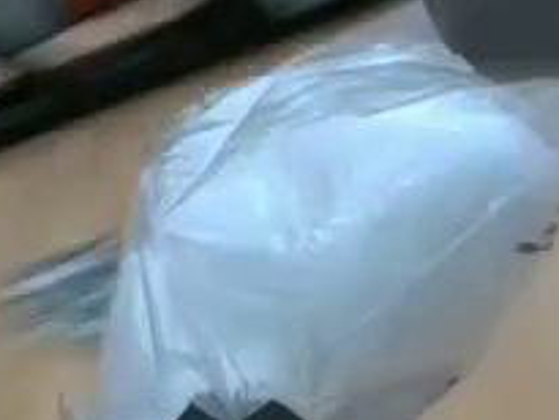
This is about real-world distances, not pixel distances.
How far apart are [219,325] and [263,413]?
1.15 inches

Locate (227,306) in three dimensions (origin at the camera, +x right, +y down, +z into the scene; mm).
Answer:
(-8, 14, 126)

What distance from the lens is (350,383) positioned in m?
0.12

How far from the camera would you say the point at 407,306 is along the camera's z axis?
0.422 ft

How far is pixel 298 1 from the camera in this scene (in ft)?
2.08

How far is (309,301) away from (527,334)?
0.867 ft

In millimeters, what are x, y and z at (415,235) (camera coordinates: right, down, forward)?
(19, 4, 131)

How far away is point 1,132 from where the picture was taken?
2.111 ft

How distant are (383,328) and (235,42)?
0.53 meters

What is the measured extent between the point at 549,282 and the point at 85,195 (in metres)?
0.29

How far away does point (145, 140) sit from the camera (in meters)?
0.59

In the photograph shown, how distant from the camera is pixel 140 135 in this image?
59.6 cm

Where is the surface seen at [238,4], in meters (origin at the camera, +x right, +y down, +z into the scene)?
(-0.032, -0.145, 0.639)

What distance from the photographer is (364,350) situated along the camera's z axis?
0.12 meters

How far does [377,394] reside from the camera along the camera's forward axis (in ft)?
0.41

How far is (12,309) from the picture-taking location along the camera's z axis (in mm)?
480
